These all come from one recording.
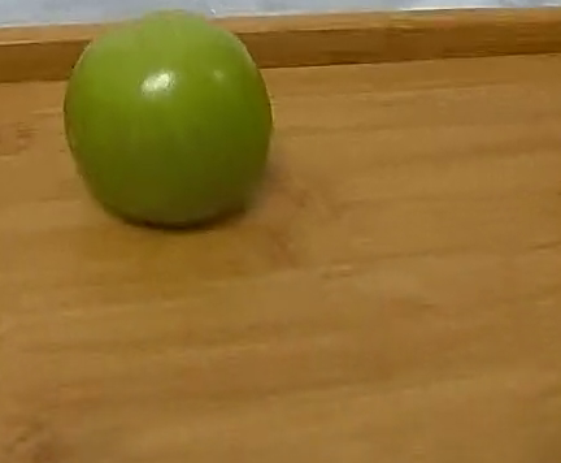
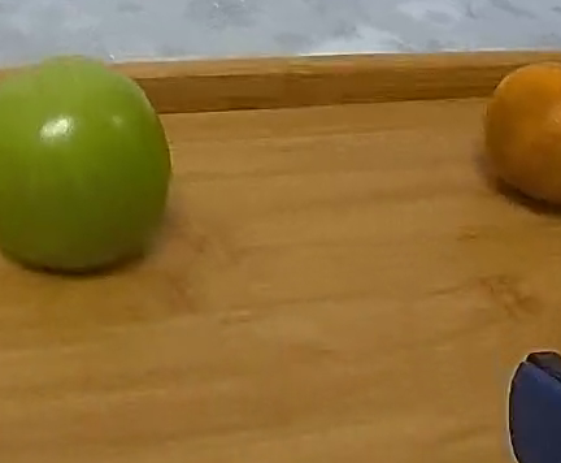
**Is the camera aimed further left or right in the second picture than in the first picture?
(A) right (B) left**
A

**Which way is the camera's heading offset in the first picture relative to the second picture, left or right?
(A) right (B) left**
B

